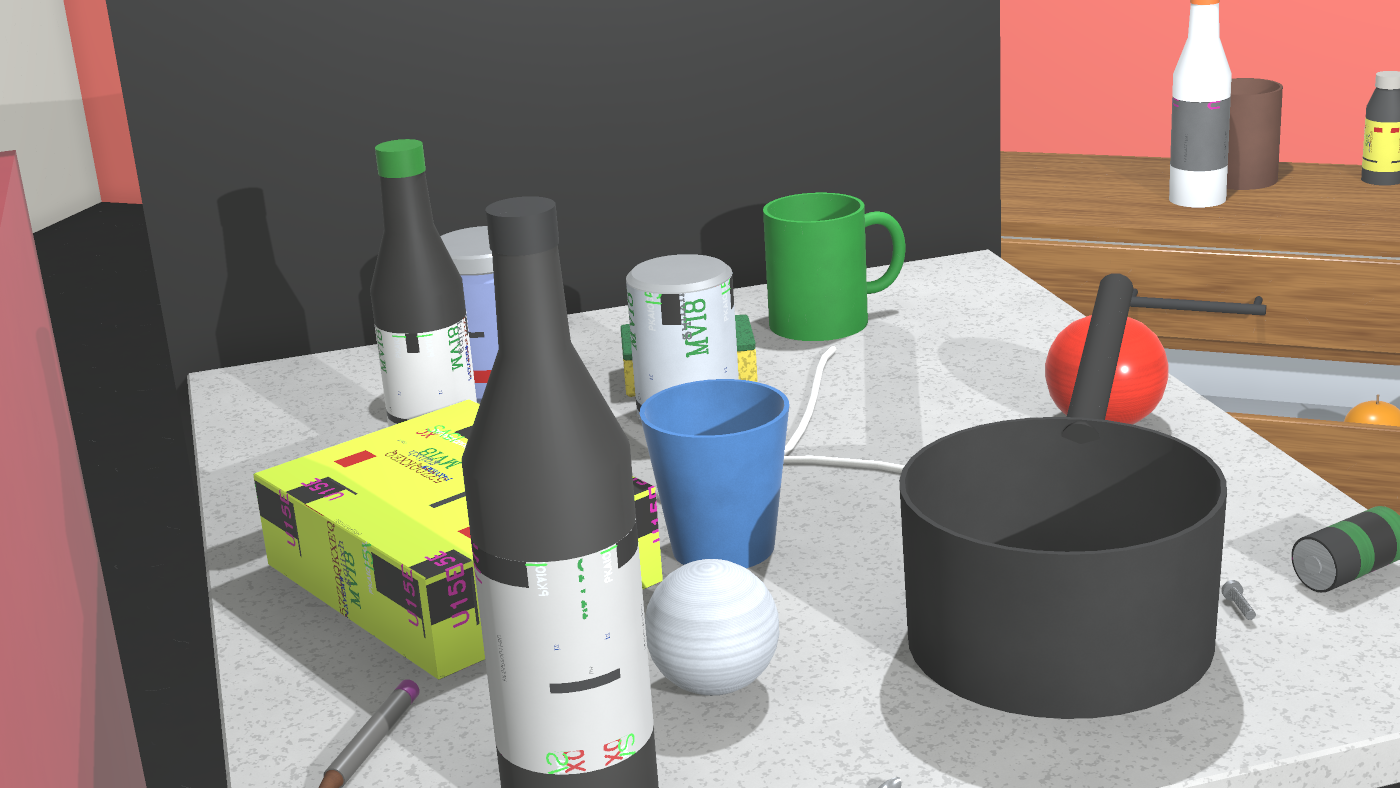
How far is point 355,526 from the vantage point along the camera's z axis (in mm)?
1082

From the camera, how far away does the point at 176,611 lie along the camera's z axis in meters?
2.603

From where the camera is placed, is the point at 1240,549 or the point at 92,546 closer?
the point at 1240,549

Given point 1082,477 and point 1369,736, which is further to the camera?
point 1082,477

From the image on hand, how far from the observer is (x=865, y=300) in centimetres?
149.9

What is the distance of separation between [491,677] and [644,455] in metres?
0.435

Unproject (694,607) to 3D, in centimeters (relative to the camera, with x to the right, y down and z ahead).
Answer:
(-0.3, 10.9, 97.3)

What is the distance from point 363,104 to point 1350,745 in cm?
88.4

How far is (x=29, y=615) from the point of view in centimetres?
105.9

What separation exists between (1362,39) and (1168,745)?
2748 millimetres

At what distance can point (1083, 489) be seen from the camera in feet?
3.583

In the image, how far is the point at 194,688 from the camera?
2408 mm

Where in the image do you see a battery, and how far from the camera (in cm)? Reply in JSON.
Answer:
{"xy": [1347, 549], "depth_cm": 105.7}

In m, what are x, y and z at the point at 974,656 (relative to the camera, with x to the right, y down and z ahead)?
(0.141, 0.134, 0.975)

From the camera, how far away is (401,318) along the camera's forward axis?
1.218m

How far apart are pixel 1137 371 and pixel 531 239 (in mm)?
576

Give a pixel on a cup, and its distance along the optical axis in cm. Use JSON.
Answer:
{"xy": [718, 471], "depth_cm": 110.2}

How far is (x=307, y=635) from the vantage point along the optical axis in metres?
1.098
